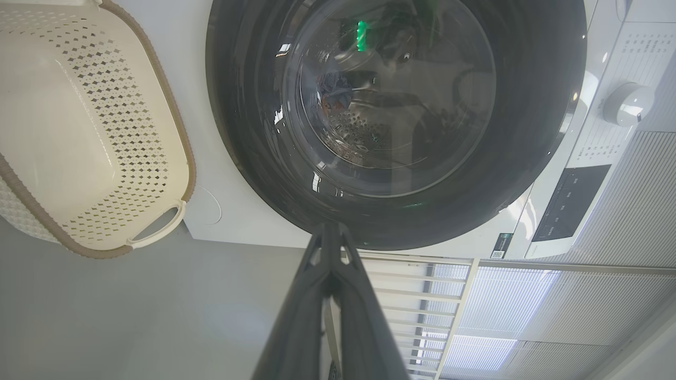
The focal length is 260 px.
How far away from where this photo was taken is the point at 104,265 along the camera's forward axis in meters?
0.410

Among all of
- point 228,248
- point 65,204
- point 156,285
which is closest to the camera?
point 65,204

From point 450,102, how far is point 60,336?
66.5 cm

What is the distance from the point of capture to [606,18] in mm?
263

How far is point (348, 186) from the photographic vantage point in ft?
1.476

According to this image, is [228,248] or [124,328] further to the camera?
[228,248]

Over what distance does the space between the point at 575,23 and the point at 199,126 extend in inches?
20.23

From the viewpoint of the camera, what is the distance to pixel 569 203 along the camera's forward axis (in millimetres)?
395

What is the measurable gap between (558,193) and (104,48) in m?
0.692

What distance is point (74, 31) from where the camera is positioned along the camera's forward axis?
292 mm

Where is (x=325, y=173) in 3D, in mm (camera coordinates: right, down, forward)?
(-22, -15, 446)

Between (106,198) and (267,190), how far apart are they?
270 mm

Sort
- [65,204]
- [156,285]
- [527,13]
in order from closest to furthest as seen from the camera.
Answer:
[527,13] → [65,204] → [156,285]

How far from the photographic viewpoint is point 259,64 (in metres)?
0.332

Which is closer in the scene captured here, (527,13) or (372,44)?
(527,13)

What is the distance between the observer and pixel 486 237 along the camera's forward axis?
449mm

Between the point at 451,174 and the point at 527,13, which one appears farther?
the point at 451,174

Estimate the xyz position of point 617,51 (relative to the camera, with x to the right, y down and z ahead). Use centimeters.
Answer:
(32.5, -15.4, 27.7)

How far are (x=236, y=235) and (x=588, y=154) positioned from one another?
629mm

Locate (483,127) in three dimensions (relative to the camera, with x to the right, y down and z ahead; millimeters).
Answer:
(207, -79, 364)

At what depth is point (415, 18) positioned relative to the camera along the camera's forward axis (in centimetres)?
33.1

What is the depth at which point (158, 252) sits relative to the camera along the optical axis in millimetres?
524

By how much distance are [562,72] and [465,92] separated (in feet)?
0.364
